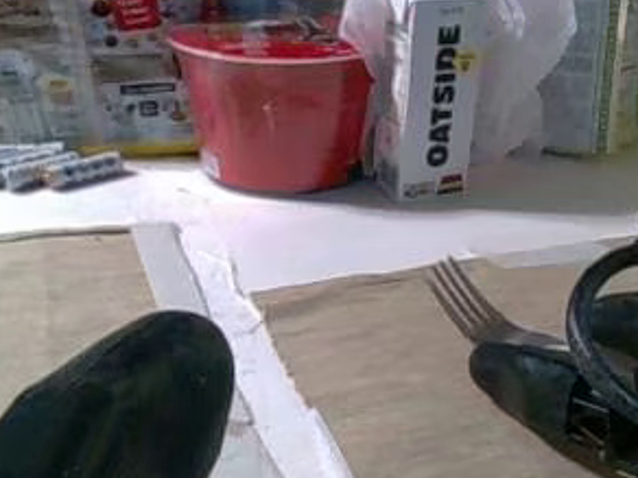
<question>For this image, determine the depth of the point at 245,474.</question>
<answer>296 millimeters</answer>
<question>In the actual world, the point at 197,287 is how far from the point at 40,474?</question>
<answer>355 millimeters</answer>
<question>Can you tell how far the point at 40,474 is from the camera?</question>
<answer>68 millimeters</answer>
<question>Is the point at 197,287 nearer to the camera than the point at 551,393, or the other way round?</question>
<answer>the point at 551,393</answer>
<question>The point at 14,363 or the point at 156,369, which one's closer?</question>
<answer>the point at 156,369</answer>
